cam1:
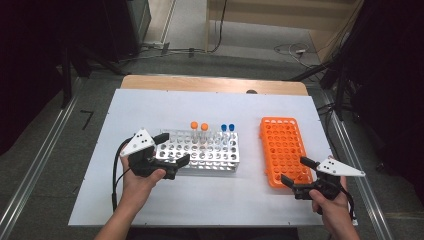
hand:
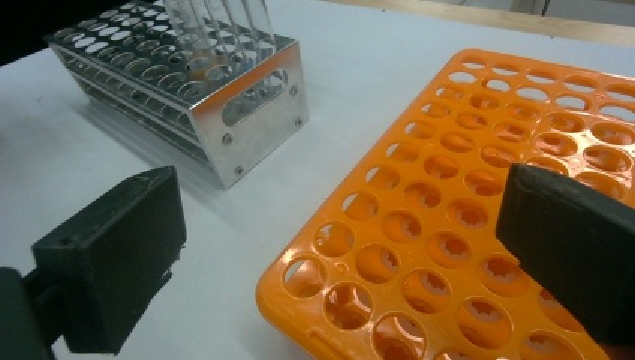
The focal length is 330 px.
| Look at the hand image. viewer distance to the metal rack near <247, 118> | 235 mm. |
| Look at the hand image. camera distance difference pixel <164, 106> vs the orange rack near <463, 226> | 82 mm. |
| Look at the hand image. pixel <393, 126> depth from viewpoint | 200 mm. |
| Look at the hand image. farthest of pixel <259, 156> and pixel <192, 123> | Pixel <259, 156>. |
